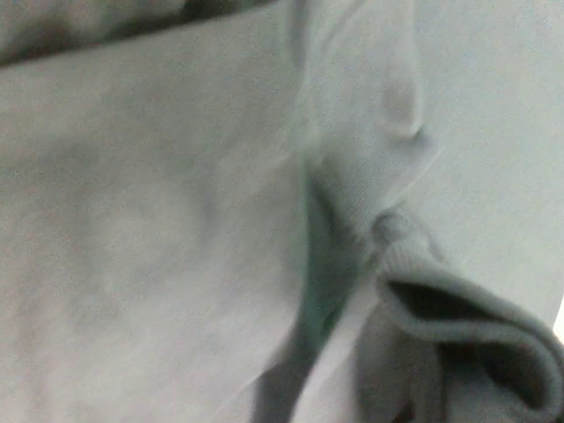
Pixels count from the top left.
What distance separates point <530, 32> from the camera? 10.8 in
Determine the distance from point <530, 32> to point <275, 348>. 8.1 in
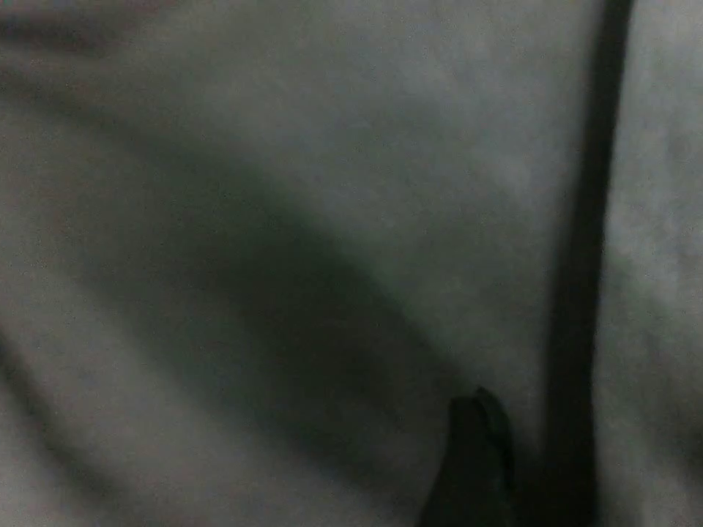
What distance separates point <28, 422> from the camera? 5.5 in
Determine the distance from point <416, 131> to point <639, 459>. 3.1 in
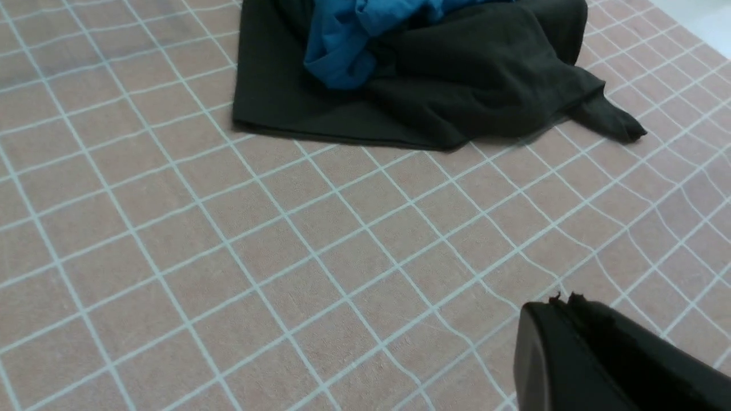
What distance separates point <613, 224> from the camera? 18.1 in
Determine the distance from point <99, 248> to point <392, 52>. 11.4 in
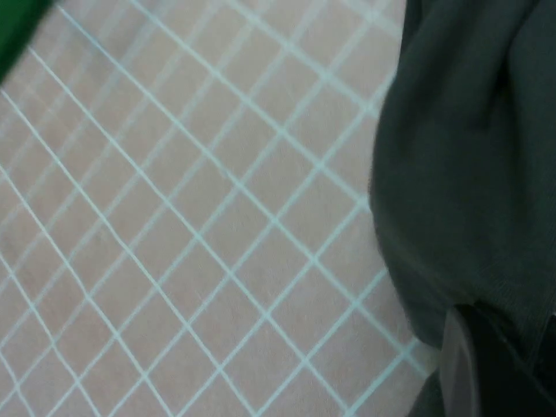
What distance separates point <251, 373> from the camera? 13.4 in
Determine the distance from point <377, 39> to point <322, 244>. 5.6 in
